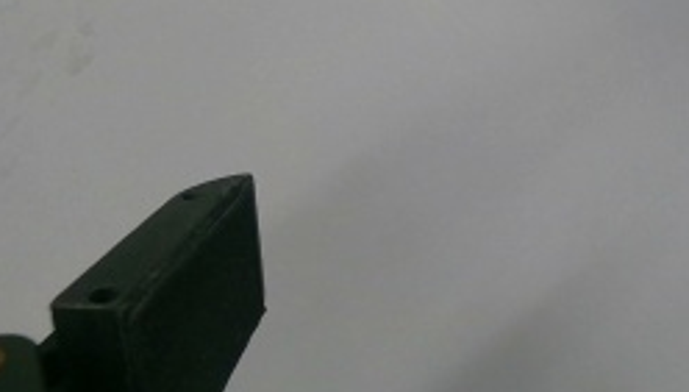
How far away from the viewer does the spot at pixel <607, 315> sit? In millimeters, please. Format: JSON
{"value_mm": 143}
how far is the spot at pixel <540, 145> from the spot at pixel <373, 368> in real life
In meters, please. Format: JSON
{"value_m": 0.080}
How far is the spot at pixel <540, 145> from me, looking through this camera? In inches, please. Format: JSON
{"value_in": 6.9}
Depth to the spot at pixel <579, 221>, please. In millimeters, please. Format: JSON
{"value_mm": 158}
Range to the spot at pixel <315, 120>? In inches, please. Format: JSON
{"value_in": 8.3}
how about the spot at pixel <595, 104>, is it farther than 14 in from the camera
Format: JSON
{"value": false}
